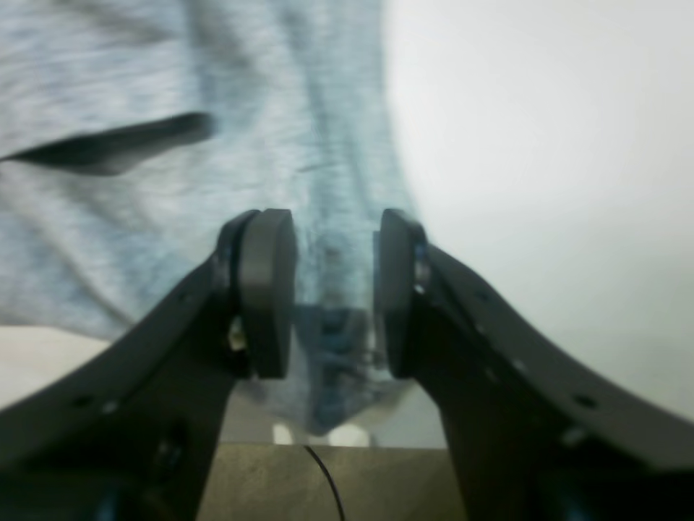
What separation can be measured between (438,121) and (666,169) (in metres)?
0.090

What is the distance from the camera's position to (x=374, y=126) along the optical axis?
0.127m

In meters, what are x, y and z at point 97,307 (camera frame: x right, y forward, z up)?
(-0.076, 0.123, -0.014)

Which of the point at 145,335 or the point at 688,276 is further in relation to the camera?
the point at 688,276

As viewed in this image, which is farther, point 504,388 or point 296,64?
point 296,64

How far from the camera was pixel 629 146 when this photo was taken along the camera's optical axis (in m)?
0.141

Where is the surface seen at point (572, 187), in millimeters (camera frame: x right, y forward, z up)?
(82, 142, 27)

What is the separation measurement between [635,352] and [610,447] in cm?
14.1

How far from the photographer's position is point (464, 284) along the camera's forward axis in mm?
80

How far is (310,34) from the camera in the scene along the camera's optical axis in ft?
0.398

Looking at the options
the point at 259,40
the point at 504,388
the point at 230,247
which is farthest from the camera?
the point at 259,40

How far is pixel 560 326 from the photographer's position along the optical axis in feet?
0.496

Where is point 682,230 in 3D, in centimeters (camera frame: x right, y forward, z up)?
(13.0, 14.9, 1.2)

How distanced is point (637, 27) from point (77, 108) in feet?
0.598

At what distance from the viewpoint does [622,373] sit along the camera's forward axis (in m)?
0.156

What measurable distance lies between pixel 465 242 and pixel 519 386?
9.1 centimetres

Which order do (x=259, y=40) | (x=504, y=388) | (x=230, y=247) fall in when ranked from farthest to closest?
(x=259, y=40), (x=230, y=247), (x=504, y=388)

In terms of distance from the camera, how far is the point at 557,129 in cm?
13.8

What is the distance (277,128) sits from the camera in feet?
0.399

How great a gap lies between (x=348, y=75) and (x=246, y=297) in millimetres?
79

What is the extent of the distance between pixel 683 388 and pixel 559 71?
0.455 feet

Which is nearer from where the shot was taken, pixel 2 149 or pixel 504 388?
pixel 504 388

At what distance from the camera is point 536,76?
13.4 cm
